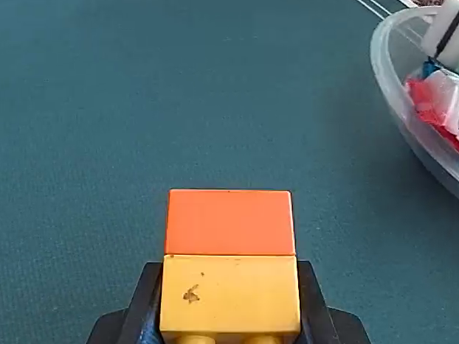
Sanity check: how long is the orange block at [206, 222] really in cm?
3.1

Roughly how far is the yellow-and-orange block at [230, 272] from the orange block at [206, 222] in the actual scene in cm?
1.4

